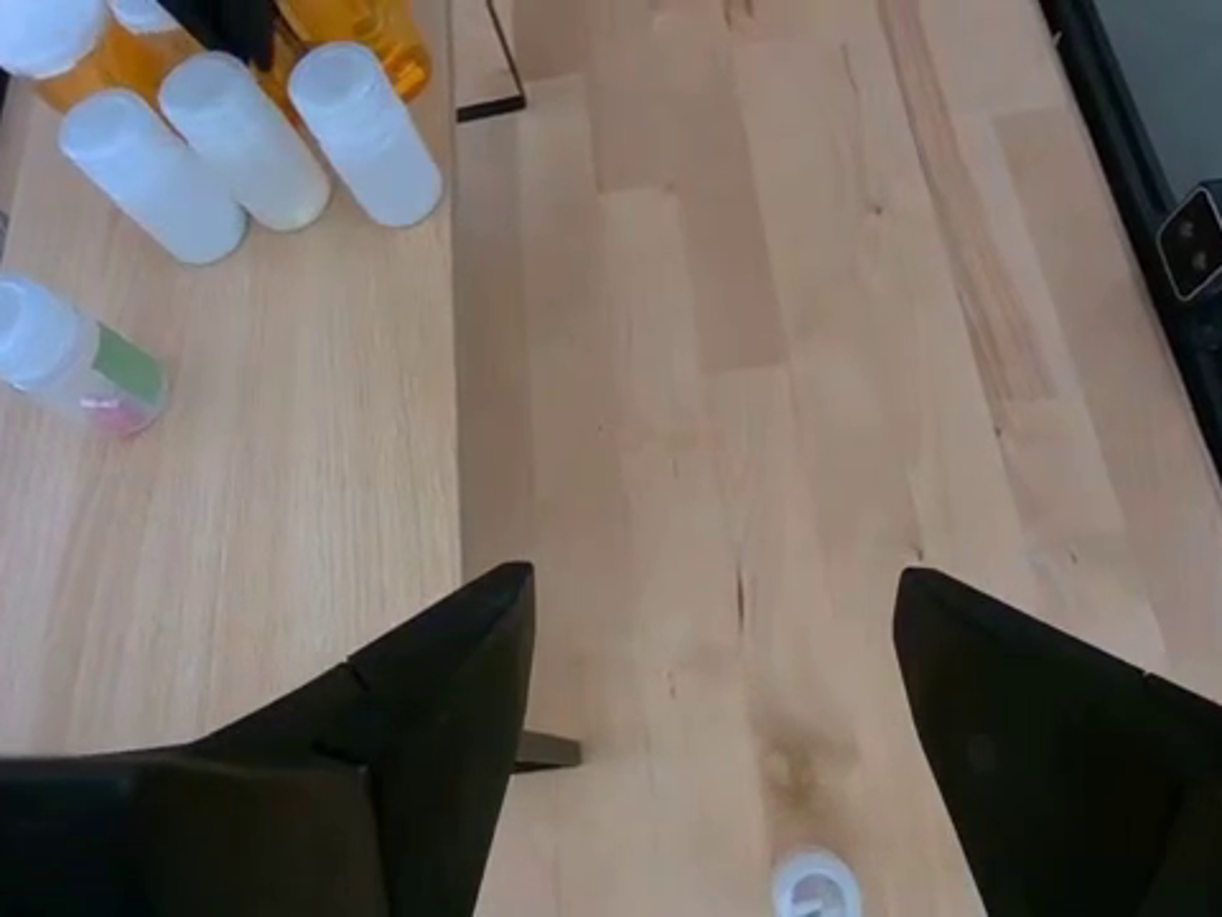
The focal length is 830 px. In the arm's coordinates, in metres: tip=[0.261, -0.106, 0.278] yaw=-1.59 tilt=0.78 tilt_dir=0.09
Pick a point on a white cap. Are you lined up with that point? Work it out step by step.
White cap: at (52, 36)
Where the gripper would land if it went straight down: (739, 770)
Offset right in the image ≈ -0.229 m
Offset up in the image ≈ 0.231 m
Image right, in the arm's axes = (cos(yaw), sin(yaw)) = (cos(-1.59), sin(-1.59)) = (-0.019, -1.000)
Image up, in the arm's axes = (-sin(yaw), cos(yaw)) = (1.000, -0.019)
Move = offset right × image right + offset up × image up = -0.229 × (-0.019, -1.000) + 0.231 × (1.000, -0.019) = (0.235, 0.225) m
Target = tip + move = (0.261, -0.106) + (0.235, 0.225) = (0.496, 0.119) m
Distance to move = √(0.235² + 0.225²) = 0.325 m
Lined up (within 0.02 m)? 0.325 ≥ 0.02, so no
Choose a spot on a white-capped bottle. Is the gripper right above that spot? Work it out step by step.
White-capped bottle: at (131, 154)
Where the gripper would land if it went straight down: (739, 770)
Offset right in the image ≈ -0.196 m
Offset up in the image ≈ 0.184 m
Image right, in the arm's axes = (cos(yaw), sin(yaw)) = (cos(-1.59), sin(-1.59)) = (-0.019, -1.000)
Image up, in the arm's axes = (-sin(yaw), cos(yaw)) = (1.000, -0.019)
Move = offset right × image right + offset up × image up = -0.196 × (-0.019, -1.000) + 0.184 × (1.000, -0.019) = (0.188, 0.193) m
Target = tip + move = (0.261, -0.106) + (0.188, 0.193) = (0.449, 0.087) m
Distance to move = √(0.188² + 0.193²) = 0.269 m
Lined up (within 0.02 m)? 0.269 ≥ 0.02, so no
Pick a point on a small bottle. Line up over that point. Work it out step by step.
Small bottle: at (29, 340)
Where the gripper would land if it went straight down: (739, 770)
Offset right in the image ≈ -0.211 m
Offset up in the image ≈ 0.112 m
Image right, in the arm's axes = (cos(yaw), sin(yaw)) = (cos(-1.59), sin(-1.59)) = (-0.019, -1.000)
Image up, in the arm's axes = (-sin(yaw), cos(yaw)) = (1.000, -0.019)
Move = offset right × image right + offset up × image up = -0.211 × (-0.019, -1.000) + 0.112 × (1.000, -0.019) = (0.116, 0.209) m
Target = tip + move = (0.261, -0.106) + (0.116, 0.209) = (0.377, 0.103) m
Distance to move = √(0.116² + 0.209²) = 0.239 m
Already lined up (within 0.02 m)? 0.239 ≥ 0.02, so no
